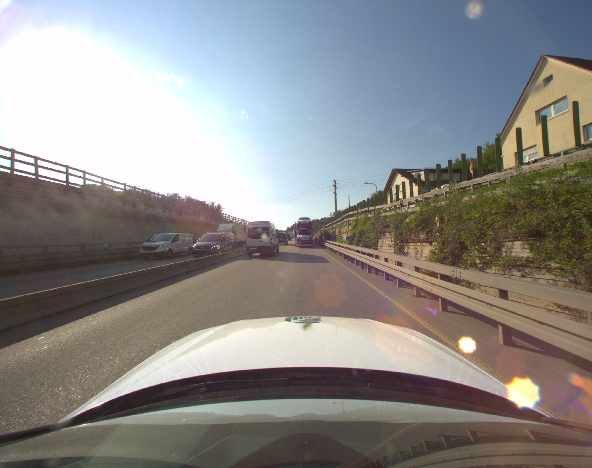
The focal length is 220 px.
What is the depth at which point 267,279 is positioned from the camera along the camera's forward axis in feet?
25.4

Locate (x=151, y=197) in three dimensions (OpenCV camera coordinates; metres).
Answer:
(-15.09, -3.50, 22.53)

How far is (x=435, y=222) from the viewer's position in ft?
23.2

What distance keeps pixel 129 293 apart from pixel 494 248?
9.23 metres

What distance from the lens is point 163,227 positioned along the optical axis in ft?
85.1

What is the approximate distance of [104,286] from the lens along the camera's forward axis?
5638 millimetres

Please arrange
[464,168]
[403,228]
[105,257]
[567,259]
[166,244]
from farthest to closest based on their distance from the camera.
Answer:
[166,244] → [105,257] → [464,168] → [403,228] → [567,259]

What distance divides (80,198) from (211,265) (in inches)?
457

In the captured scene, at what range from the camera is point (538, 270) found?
3957 millimetres

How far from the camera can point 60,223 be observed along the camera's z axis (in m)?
14.9

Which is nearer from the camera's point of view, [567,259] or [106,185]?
[567,259]

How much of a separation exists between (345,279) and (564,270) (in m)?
4.90

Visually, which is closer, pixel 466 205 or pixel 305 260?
pixel 466 205

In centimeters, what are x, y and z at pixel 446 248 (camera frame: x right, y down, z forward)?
(418, 45, 634)

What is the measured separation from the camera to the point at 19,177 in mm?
11995

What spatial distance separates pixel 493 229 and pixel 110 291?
921cm

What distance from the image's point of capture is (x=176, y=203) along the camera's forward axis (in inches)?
1056

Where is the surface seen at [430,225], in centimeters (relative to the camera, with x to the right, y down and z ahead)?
(428, -24, 726)

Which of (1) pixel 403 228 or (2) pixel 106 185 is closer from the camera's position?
(1) pixel 403 228

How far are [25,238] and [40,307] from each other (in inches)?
559

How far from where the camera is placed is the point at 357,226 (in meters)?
15.3

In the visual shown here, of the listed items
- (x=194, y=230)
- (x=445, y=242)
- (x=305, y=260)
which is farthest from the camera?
(x=194, y=230)

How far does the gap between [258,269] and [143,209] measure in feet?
58.6
